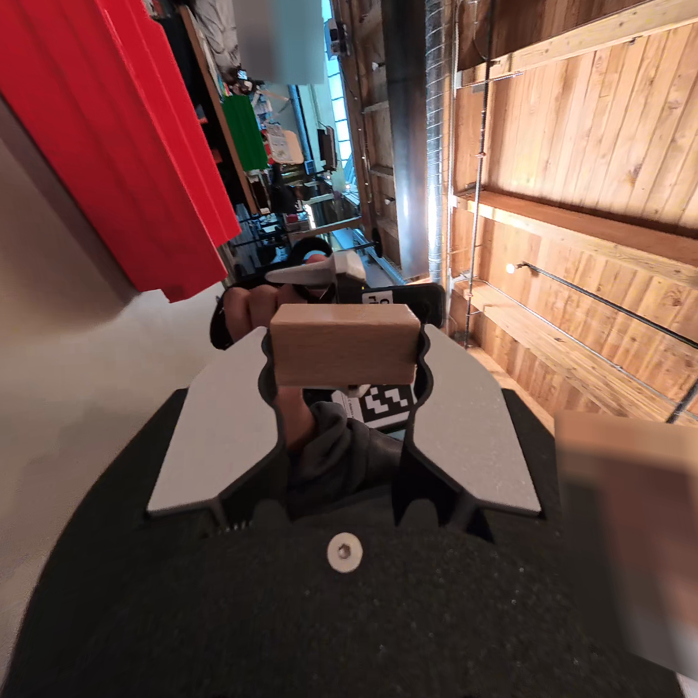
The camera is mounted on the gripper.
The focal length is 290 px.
**How far are point column 564, row 660 and point column 241, row 91 from each other (meters)? Reply in plain English.**
It's about 2.49 m.

**How far are point column 19, row 568 and point column 56, row 428 from each other (meters)? Reply in plain English.**
It's about 0.08 m.

**How far are point column 561, row 201 and point column 293, row 189 from each other (meters)? Reply in plain English.**
It's about 2.78 m.

**Depth estimate for point column 293, row 189, please. Use meters. Reply in plain English.**
Close to 3.31 m.

**Is point column 19, row 568 at a shallower depth than point column 561, row 201?**
yes

**Work out how far point column 241, row 91 is from the camera's viewpoint. Use meters. Reply in plain English.**
It's roughly 1.80 m from the lens.

**Let me know the depth of point column 564, row 660. Use meters. Reply in plain English.**
It's roughly 0.04 m from the lens.

**Point column 56, row 428 — depth (meters)? Reply in plain English.**
0.20 m.

